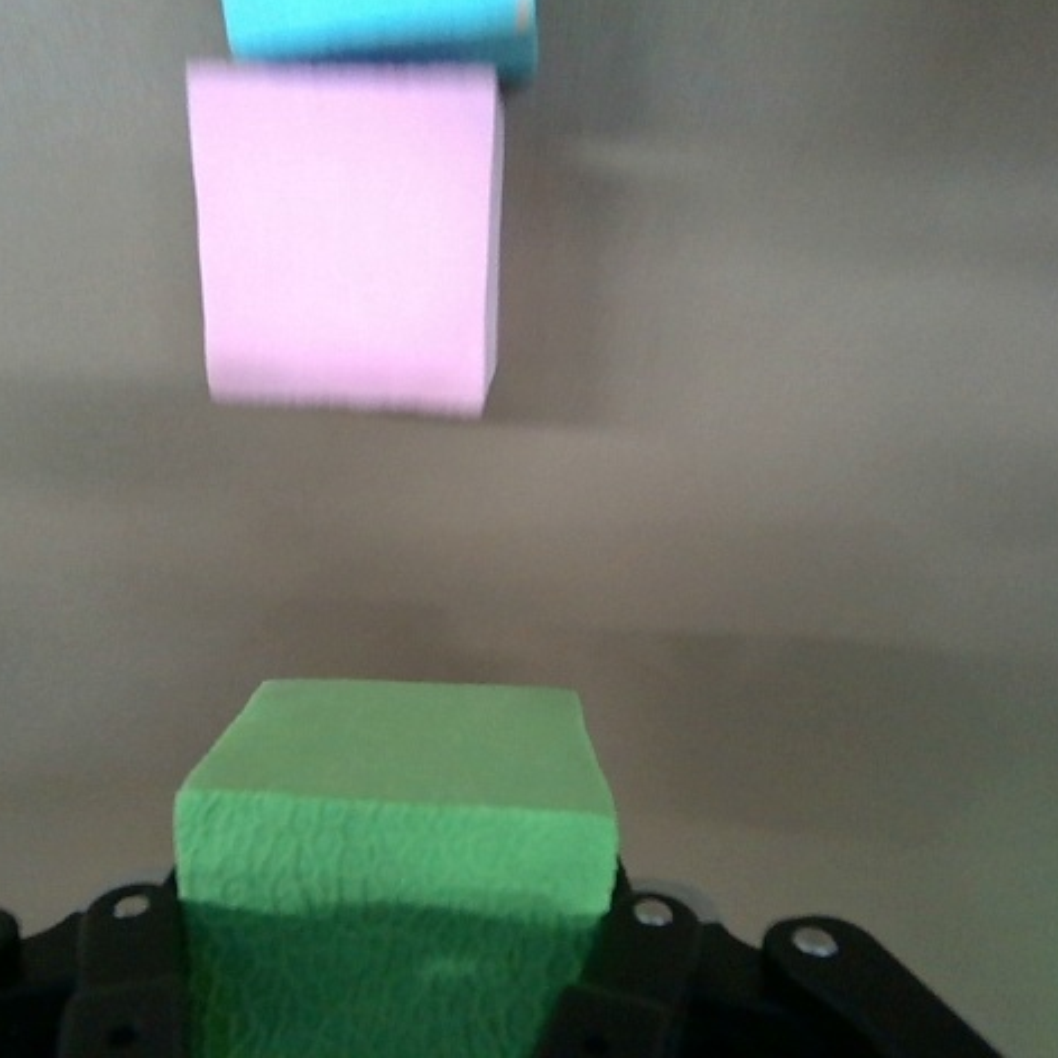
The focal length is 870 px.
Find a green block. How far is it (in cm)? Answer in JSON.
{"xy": [397, 850], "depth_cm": 11.4}
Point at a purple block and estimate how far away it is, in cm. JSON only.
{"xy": [348, 182], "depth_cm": 16.8}
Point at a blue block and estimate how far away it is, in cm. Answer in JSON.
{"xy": [276, 21], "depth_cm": 16.1}
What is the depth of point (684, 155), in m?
0.211
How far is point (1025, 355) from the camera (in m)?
0.220
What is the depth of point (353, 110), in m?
0.163
